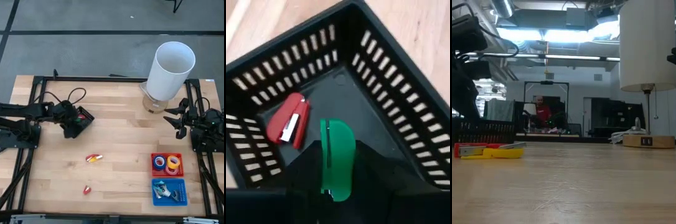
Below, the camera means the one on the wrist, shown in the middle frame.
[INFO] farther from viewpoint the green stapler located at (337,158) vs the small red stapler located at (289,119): small red stapler
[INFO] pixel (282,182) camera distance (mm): 60
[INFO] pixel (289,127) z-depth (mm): 144
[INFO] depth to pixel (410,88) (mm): 121
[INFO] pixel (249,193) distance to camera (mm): 33
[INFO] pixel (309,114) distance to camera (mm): 158
